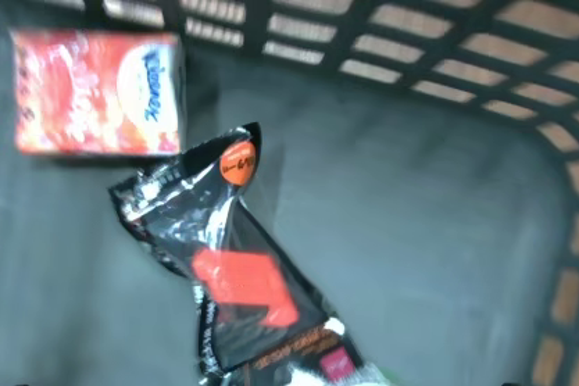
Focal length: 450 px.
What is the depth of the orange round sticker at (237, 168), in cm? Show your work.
Real size ≈ 1.9 cm
Edge pixels: (237, 143), (237, 185)
Apparent size = 185 - 143 = 42 px
Depth = focal length · real size / apparent size = 450 · 1.9 / 42 = 20.4 cm
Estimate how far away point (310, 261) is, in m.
0.24
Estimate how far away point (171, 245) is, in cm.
21.1
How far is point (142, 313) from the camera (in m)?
0.24
